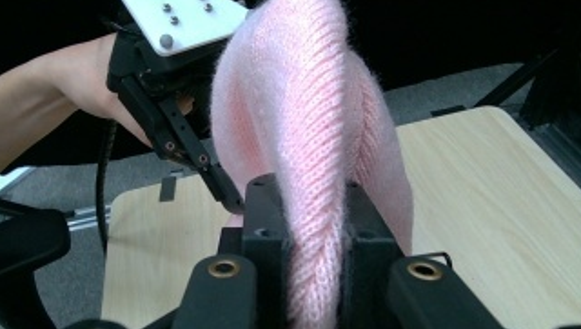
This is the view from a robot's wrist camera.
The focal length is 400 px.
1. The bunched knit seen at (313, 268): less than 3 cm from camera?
No.
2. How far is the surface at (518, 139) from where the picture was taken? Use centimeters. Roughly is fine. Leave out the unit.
56
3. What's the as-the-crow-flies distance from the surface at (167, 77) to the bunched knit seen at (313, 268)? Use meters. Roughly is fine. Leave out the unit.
0.20
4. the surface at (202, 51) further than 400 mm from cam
No.
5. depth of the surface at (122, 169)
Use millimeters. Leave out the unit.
1450
